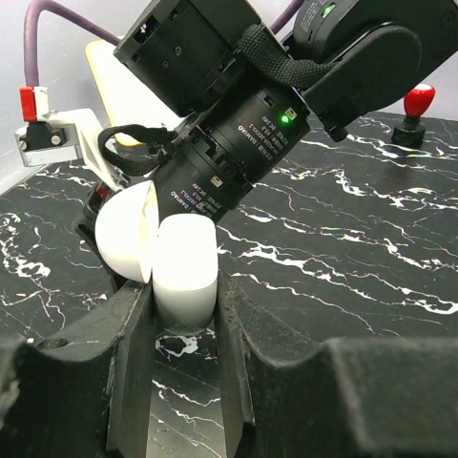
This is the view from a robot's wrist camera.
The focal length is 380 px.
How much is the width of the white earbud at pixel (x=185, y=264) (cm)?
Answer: 2.0 cm
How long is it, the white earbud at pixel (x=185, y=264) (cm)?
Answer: 4.3 cm
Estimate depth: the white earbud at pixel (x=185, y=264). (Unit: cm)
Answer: 11.8 cm
